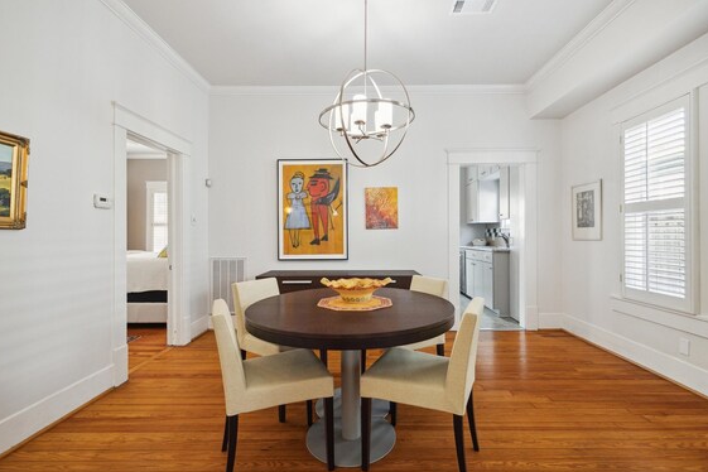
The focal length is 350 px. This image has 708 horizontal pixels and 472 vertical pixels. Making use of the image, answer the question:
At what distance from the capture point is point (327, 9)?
112 inches

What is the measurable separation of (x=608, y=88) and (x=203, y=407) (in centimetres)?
451

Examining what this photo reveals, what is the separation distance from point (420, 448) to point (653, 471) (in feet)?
3.79

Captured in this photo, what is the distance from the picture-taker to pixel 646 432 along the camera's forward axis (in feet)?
6.35

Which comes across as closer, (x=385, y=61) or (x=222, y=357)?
(x=222, y=357)

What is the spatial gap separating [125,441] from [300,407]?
102 cm

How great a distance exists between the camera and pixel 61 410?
7.49 feet

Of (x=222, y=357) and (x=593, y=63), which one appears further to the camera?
(x=593, y=63)

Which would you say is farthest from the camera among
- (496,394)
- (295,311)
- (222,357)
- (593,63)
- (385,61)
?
(385,61)

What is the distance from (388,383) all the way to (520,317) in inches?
131

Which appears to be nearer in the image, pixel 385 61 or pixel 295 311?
pixel 295 311

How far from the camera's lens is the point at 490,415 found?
2.18 metres

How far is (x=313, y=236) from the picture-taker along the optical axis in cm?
431

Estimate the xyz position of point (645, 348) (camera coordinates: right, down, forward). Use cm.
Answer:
(258, 100, 288)

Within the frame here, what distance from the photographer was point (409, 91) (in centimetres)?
428

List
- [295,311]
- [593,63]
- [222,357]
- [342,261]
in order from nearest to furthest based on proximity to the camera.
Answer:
[222,357], [295,311], [593,63], [342,261]

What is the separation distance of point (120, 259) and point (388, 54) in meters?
3.04

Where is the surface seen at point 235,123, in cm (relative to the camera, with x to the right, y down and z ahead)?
(-145, -138, 441)

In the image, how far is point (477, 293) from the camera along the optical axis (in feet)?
18.6

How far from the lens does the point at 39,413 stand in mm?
2139

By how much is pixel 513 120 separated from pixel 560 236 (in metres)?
1.55

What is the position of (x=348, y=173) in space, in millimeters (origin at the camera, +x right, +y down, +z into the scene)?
(-48, -761, 4286)

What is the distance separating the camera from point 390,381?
5.39 ft
